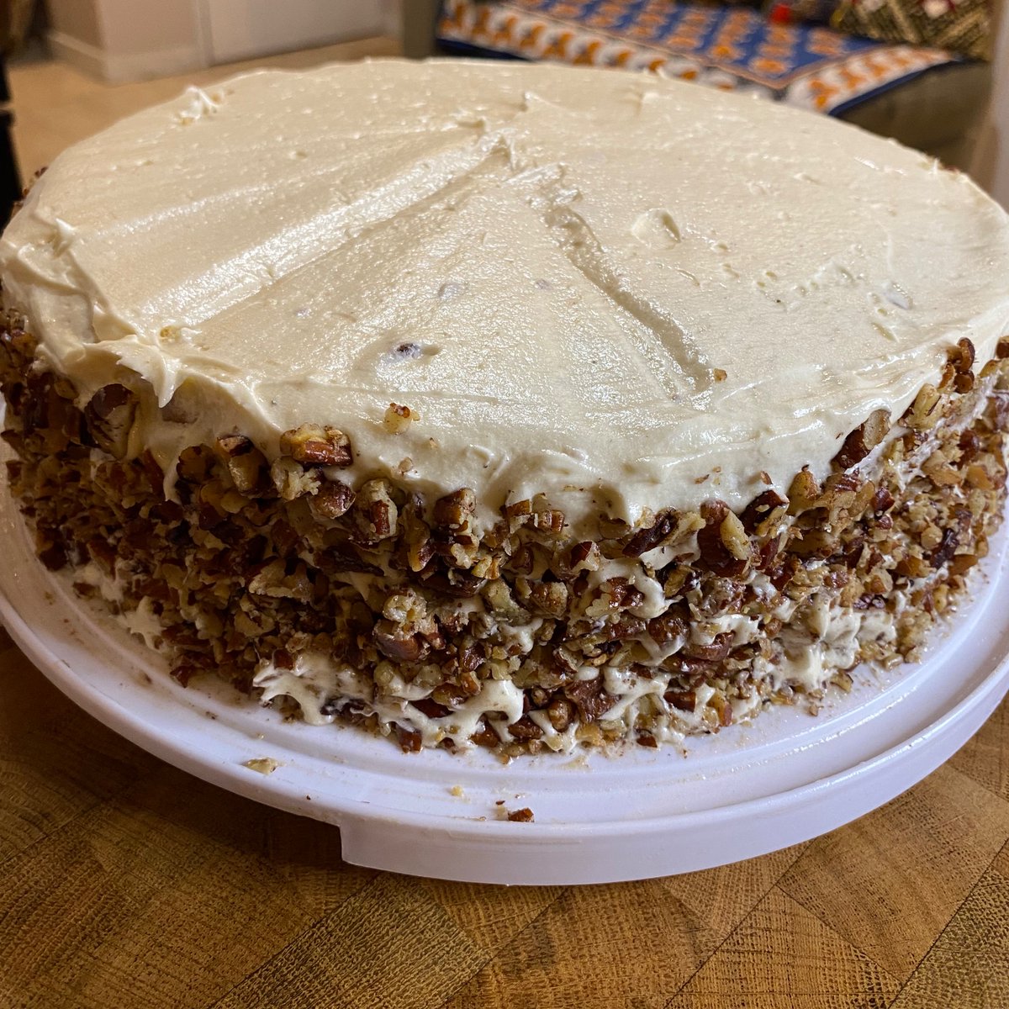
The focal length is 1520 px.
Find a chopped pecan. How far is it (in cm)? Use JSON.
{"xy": [716, 541], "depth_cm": 28.9}
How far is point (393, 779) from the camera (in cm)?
29.7
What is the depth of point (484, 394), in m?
0.291
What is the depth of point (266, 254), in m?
0.316
